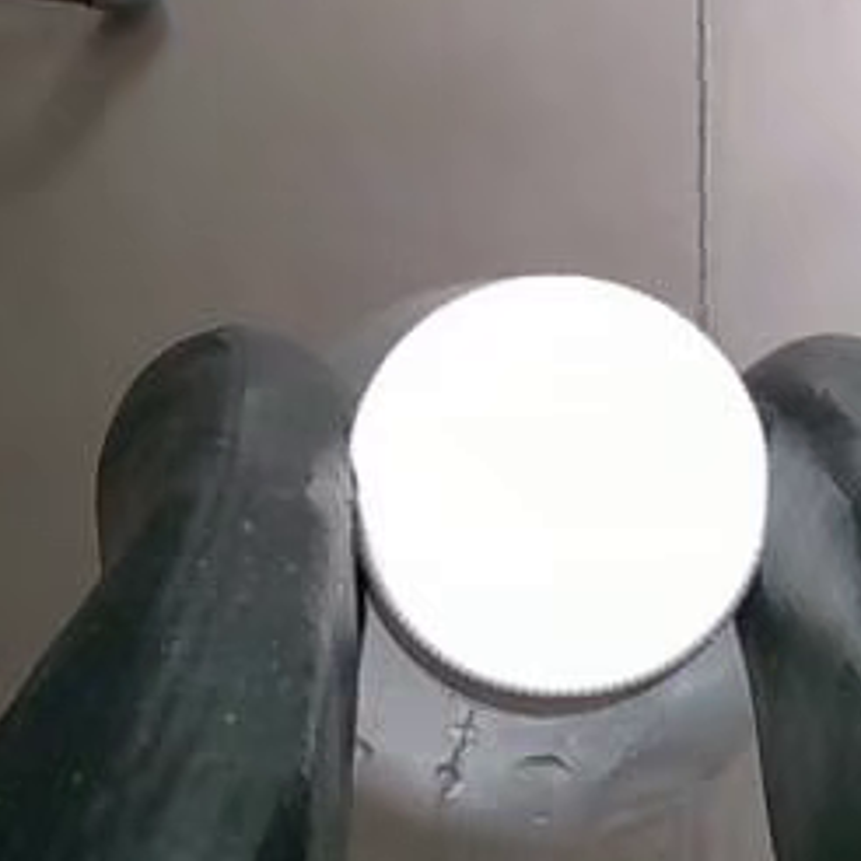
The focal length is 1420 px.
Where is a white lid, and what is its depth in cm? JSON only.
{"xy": [561, 456], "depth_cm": 9.0}
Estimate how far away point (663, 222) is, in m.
0.66
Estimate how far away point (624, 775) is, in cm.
11.7
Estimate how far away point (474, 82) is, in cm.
66.7
